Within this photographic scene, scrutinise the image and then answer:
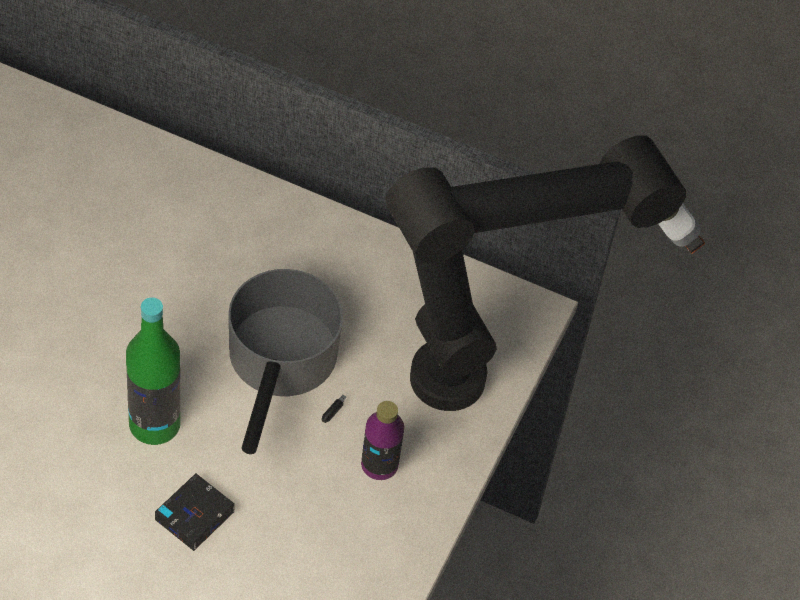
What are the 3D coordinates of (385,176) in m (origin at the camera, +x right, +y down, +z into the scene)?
(-0.024, -0.200, 3.455)

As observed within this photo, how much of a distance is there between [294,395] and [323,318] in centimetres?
14.0

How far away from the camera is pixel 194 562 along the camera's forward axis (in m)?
3.020

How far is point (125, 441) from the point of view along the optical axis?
10.254ft

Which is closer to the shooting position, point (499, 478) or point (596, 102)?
point (499, 478)

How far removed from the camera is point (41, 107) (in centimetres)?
347.5

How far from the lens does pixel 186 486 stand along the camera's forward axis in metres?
3.059

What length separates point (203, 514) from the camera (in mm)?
3035

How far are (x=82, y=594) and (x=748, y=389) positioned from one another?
175.6 centimetres

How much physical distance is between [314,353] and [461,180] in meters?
0.381

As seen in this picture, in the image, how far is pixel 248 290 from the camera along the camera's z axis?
3.210 meters

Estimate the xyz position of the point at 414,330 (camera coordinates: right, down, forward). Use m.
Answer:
(0.022, 0.047, 3.281)

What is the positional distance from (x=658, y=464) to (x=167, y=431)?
136.3 cm

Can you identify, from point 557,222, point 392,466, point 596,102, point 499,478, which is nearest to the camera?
point 392,466

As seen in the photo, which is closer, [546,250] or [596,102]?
[546,250]

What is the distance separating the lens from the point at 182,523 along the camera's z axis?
9.921ft

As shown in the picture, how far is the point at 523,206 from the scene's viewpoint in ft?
9.374
